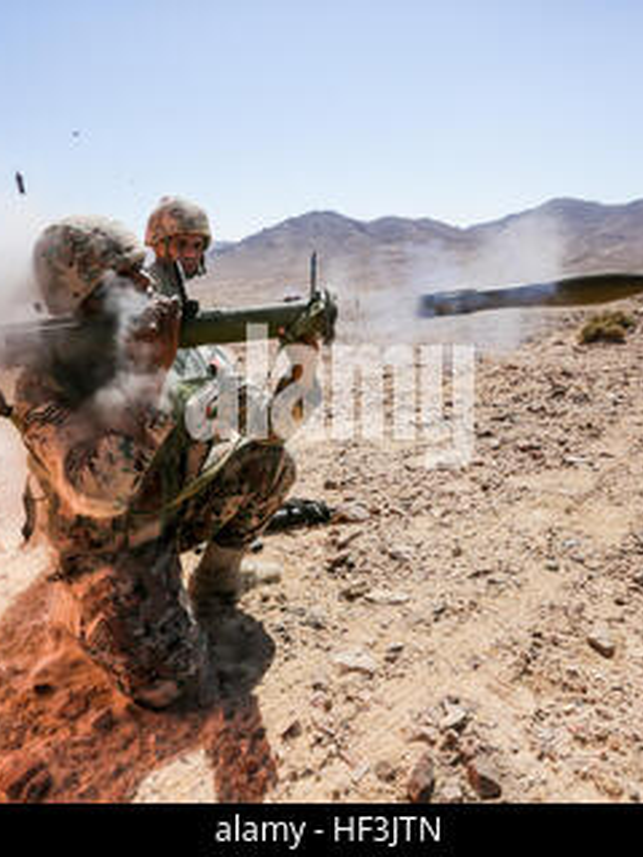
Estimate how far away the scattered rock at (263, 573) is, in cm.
309.2
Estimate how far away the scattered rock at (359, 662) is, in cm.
241.0
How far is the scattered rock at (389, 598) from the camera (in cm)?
285.2
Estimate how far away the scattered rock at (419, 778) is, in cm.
181.2
